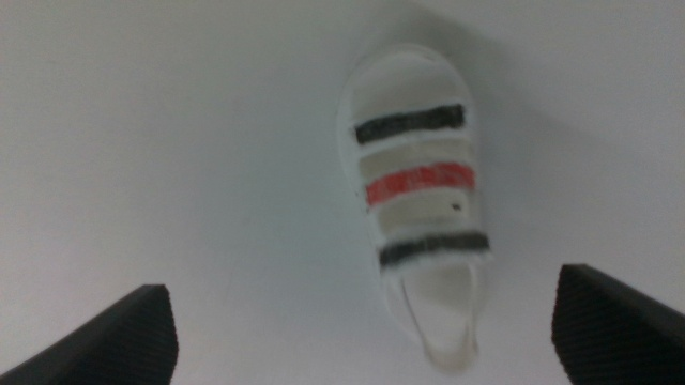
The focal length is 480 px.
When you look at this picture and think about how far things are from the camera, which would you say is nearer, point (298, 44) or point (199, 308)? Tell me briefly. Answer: point (298, 44)
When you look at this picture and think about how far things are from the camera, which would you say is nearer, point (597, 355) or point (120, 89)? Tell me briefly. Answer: point (597, 355)
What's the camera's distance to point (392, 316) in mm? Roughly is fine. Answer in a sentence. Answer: Its depth is about 229 millimetres.
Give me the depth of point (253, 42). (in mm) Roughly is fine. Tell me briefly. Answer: Depth: 202 millimetres.
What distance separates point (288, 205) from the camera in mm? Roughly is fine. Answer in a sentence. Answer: It's 218 millimetres away.
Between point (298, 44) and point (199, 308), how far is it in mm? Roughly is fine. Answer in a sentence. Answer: It's about 131 millimetres.
